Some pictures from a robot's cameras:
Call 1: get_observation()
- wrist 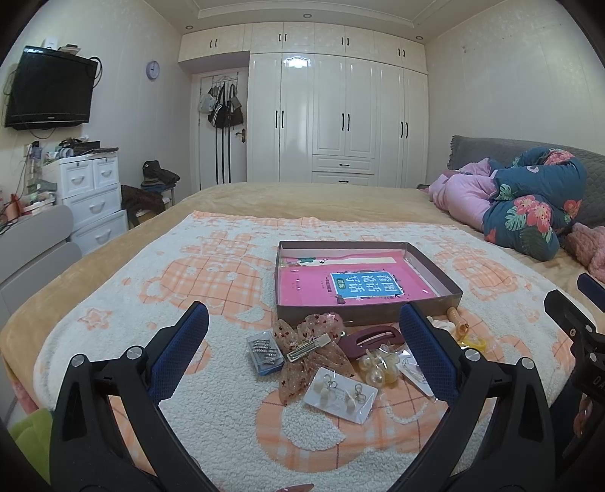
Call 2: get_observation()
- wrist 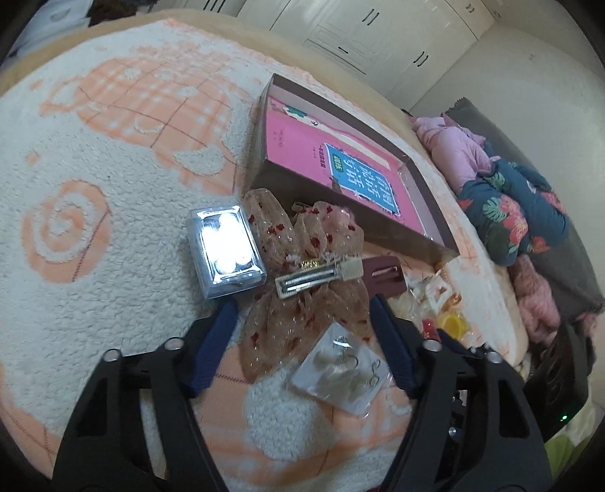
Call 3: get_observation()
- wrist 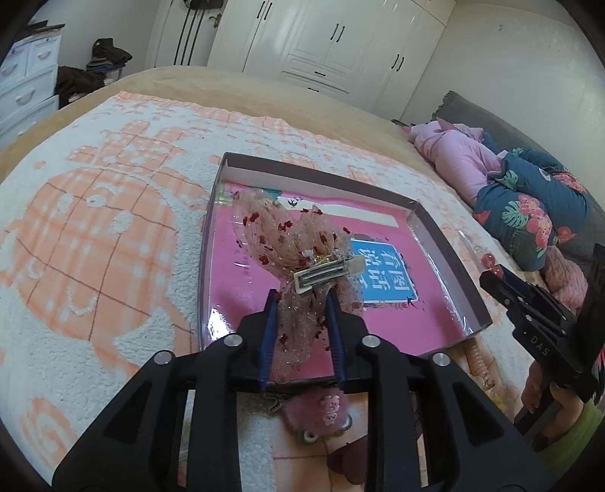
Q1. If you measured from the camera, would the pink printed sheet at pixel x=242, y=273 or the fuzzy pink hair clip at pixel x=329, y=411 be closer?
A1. The fuzzy pink hair clip.

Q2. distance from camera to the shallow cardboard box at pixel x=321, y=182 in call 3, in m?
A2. 0.29 m.

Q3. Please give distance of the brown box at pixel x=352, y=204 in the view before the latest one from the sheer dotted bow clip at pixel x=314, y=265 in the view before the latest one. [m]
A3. 0.08 m.

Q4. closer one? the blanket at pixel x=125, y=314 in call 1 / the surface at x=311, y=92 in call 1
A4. The blanket at pixel x=125, y=314 in call 1.

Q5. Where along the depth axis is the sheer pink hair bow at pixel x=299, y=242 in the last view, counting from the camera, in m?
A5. 0.12 m.

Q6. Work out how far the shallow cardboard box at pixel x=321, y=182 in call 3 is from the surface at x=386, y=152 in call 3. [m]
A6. 0.52 m.

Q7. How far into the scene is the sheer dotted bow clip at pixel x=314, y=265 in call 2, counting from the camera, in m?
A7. 0.12 m.

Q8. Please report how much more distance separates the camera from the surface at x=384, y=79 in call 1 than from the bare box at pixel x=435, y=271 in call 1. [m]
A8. 1.93 m.

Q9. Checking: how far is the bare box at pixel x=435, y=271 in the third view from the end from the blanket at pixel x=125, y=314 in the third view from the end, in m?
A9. 0.55 m.

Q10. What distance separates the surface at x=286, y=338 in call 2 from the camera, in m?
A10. 0.11 m.

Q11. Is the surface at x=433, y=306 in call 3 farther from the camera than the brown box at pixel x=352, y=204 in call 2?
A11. Yes.

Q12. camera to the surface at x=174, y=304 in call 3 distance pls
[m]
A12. 0.14 m.

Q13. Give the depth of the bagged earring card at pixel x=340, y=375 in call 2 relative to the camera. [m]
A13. 0.11 m.

